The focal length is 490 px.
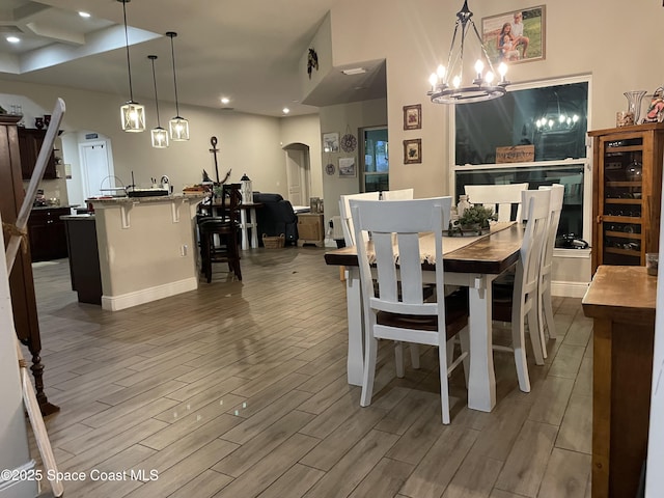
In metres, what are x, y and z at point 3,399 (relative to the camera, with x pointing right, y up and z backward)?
(-1.23, -0.57, -1.82)

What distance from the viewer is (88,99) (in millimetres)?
8305

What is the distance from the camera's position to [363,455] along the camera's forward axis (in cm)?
205

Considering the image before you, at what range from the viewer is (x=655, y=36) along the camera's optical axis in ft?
13.0

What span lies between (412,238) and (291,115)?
10.6m

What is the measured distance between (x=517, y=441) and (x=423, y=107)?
3.74 metres

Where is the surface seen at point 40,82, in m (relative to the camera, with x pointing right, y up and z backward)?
(-4.65, 2.66, -7.75)

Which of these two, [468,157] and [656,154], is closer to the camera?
[656,154]

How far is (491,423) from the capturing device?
7.49 ft

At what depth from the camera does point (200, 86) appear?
329 inches

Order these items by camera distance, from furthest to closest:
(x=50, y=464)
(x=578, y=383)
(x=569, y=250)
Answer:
(x=569, y=250) > (x=578, y=383) > (x=50, y=464)

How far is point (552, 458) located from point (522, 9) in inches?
158

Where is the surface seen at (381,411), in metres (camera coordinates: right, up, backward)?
(0.25, -0.82, -2.45)

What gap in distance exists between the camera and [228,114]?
1102 cm

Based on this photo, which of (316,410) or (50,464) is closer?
(50,464)

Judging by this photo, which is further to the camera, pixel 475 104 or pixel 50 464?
pixel 475 104

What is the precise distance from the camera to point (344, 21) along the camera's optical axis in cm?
515

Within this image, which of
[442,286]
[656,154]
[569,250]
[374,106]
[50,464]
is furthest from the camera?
[374,106]

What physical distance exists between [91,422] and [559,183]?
4.33 metres

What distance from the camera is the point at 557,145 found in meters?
4.65

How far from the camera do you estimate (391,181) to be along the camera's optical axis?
5.38m

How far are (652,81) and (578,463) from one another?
3499mm

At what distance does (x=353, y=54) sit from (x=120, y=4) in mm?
2329
